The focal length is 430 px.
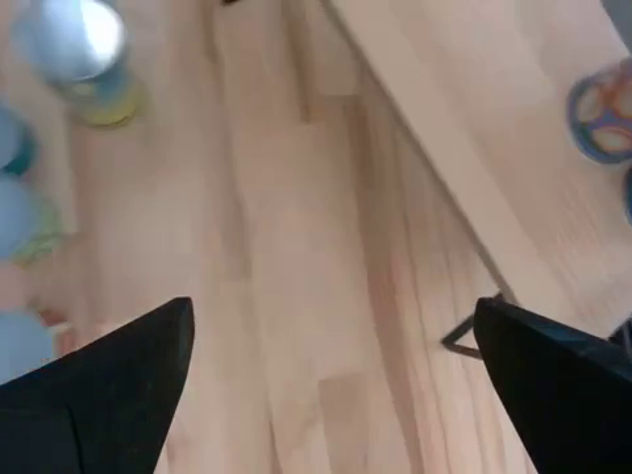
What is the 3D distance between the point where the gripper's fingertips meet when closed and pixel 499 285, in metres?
0.223

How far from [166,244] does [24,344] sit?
0.129m

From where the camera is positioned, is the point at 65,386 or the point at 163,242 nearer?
the point at 65,386

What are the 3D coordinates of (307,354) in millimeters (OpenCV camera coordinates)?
(-8, 109, 392)

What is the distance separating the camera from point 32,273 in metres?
0.335

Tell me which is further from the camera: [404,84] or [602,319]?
[602,319]

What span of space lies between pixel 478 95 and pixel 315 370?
266mm

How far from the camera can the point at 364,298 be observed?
0.413 metres

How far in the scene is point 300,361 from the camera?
0.390m

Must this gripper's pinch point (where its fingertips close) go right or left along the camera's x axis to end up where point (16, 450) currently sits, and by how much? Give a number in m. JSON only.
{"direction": "left", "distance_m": 0.040}

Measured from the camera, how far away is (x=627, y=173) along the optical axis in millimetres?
321

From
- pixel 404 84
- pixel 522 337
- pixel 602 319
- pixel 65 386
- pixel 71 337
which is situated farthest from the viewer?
pixel 71 337

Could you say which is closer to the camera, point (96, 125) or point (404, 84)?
point (404, 84)

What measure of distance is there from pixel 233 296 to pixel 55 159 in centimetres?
19.1

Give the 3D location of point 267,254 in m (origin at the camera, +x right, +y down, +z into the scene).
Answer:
(-0.045, 0.017, 0.391)

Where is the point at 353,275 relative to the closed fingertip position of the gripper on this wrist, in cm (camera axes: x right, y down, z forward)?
(3.0, 1.8, 30.3)

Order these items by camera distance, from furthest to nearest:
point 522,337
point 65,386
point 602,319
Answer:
point 602,319 → point 522,337 → point 65,386

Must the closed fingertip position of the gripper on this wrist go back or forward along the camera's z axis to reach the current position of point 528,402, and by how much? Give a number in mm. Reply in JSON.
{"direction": "back", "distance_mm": 22}

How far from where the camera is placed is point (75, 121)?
358 mm

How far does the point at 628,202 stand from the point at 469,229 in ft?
0.429

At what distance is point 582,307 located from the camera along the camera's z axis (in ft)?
0.999

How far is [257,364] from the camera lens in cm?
37.8

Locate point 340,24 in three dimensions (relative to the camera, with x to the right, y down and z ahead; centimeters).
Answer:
(1.6, -13.9, 27.9)

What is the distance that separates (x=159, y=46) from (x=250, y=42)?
8.5 cm

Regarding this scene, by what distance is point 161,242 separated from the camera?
14.43 inches

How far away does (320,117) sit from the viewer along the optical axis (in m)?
0.420

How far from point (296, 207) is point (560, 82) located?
0.760ft
